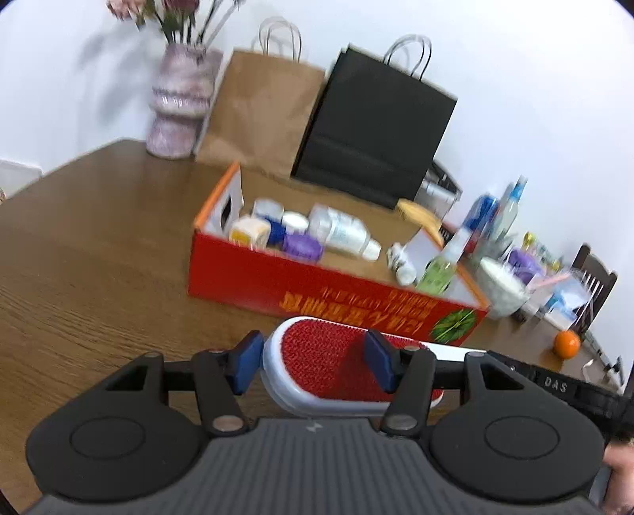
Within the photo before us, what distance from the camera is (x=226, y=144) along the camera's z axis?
1.865 feet

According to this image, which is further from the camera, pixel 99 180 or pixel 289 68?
pixel 289 68

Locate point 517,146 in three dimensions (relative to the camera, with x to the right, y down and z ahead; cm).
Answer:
(57.7, -33.5, 65.0)

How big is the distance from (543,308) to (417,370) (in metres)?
0.743

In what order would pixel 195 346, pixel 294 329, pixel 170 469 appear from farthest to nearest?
pixel 195 346 → pixel 294 329 → pixel 170 469

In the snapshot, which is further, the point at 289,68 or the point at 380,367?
the point at 289,68

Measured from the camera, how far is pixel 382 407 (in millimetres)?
123

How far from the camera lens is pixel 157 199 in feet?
1.262

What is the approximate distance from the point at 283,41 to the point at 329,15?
0.402 ft

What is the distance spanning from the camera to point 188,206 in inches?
15.72

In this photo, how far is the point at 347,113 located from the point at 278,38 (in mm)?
247

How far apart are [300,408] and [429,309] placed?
214 mm

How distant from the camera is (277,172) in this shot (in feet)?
1.918

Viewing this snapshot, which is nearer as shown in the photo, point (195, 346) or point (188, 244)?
point (195, 346)

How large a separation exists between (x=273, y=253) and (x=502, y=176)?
2.544 ft

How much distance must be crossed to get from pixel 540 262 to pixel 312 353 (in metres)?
0.984

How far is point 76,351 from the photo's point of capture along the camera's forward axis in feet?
0.525

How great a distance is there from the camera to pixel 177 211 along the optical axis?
0.376m

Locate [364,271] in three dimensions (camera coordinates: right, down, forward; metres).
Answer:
(0.071, 0.011, 0.426)

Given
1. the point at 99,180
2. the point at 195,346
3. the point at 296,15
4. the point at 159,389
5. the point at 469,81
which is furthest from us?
the point at 469,81

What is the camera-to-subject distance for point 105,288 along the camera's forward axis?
221 mm

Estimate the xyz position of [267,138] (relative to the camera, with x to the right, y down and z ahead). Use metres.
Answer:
(-0.097, -0.254, 0.560)

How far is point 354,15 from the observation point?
48.1cm
